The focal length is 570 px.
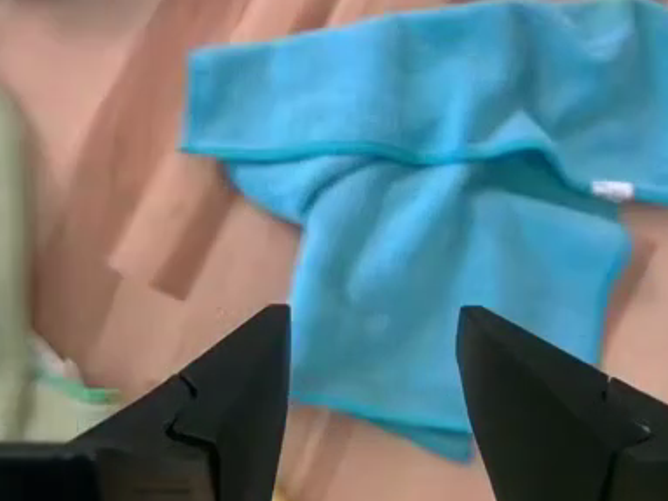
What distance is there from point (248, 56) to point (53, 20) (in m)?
0.11

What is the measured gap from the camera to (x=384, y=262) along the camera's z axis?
27.3 cm

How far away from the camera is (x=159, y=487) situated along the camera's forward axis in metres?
0.04

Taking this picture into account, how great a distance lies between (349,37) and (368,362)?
0.540 feet

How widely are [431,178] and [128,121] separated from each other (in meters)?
0.16

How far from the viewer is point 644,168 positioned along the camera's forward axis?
30.3 cm

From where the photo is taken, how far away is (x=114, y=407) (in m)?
0.26

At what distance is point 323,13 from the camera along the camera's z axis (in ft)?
1.03

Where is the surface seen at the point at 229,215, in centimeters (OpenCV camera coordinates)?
(-5.5, -1.8, 29.5)

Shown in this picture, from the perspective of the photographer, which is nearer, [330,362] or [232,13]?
[330,362]

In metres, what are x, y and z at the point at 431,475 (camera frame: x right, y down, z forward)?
(0.048, 0.112, 0.283)

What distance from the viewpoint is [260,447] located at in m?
0.08

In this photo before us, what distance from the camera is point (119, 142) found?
0.972 feet

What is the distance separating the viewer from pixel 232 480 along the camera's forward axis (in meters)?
0.06

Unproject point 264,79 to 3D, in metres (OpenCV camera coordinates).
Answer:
(-0.037, -0.090, 0.294)

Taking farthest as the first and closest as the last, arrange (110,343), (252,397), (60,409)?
1. (110,343)
2. (60,409)
3. (252,397)

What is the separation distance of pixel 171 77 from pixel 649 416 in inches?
11.48

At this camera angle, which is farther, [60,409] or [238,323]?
[238,323]

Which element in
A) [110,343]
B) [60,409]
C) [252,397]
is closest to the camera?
[252,397]

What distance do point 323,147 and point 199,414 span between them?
0.23 metres

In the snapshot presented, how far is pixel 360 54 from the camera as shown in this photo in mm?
287

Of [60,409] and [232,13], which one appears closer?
[60,409]

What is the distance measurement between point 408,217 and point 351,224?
0.03 metres
